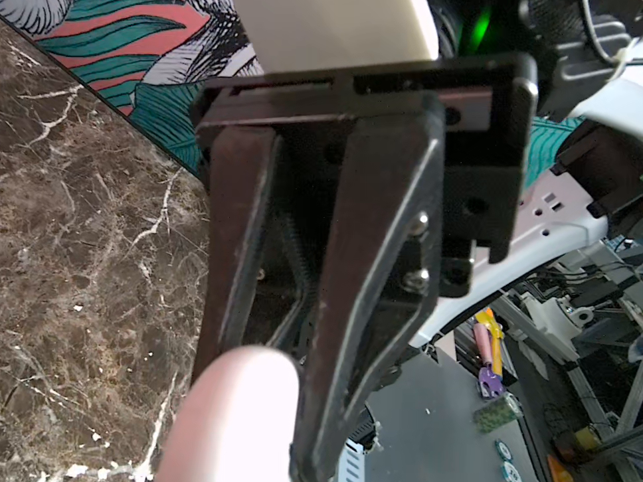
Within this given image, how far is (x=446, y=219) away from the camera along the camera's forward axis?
146mm

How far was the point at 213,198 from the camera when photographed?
0.12m

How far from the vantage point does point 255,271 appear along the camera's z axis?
113 millimetres

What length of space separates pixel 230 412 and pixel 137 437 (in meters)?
0.33

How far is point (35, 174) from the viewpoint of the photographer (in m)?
0.45

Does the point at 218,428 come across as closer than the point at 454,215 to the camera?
Yes

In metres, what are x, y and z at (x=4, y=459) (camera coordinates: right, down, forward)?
(-0.219, 0.141, 0.276)

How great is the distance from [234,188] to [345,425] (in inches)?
2.46

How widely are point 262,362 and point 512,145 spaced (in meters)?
0.09

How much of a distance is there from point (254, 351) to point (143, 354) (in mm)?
361

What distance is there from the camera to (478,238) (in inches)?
5.86

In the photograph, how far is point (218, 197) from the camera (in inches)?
4.67

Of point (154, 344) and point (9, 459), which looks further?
point (154, 344)

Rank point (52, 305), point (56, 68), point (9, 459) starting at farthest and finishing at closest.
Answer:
point (56, 68) > point (52, 305) > point (9, 459)

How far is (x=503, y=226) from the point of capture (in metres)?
0.14

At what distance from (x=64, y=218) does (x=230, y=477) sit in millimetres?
451

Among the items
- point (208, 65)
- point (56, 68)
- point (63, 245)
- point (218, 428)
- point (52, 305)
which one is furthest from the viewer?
point (208, 65)

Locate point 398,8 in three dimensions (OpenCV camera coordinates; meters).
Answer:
(0.017, -0.052, 0.113)

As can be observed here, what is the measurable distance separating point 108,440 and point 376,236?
33.2 cm

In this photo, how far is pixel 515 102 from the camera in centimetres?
12.1

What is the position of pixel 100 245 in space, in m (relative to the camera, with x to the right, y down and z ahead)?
(-0.239, 0.004, 0.453)

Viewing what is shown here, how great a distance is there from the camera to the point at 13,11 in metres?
0.65

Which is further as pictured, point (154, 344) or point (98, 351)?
point (154, 344)
